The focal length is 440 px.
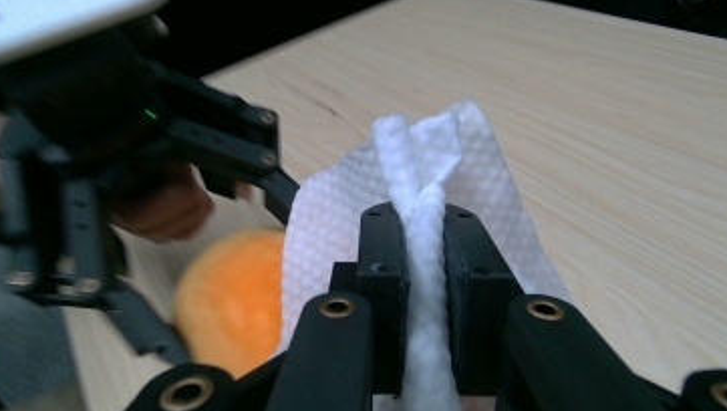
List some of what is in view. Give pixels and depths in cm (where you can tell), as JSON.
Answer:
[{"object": "bunched white wipe", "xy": [419, 178], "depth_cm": 12.1}, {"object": "plush toy", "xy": [232, 299]}]

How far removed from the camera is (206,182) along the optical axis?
21.4 centimetres

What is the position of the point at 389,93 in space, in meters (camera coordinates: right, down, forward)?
(0.026, -0.112, 0.439)

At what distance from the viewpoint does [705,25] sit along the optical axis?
1.406 metres

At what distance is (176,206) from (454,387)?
0.598ft

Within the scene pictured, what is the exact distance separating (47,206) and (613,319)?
26.5 cm

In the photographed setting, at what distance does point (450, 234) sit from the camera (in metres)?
0.090

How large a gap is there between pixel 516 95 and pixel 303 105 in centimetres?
20.8

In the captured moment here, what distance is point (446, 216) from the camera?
0.323 ft

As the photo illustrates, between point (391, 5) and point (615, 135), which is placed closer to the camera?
point (615, 135)

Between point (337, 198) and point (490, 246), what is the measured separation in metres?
0.060

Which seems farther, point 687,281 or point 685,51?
point 685,51

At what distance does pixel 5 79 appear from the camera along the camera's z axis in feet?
0.484

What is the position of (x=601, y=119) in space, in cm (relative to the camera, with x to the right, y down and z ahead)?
(19.5, -7.0, 35.4)

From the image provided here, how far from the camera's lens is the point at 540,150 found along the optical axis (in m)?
0.338

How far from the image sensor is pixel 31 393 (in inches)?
38.79

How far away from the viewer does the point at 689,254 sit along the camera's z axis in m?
0.247

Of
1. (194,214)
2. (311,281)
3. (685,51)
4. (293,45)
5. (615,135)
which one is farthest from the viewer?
(293,45)
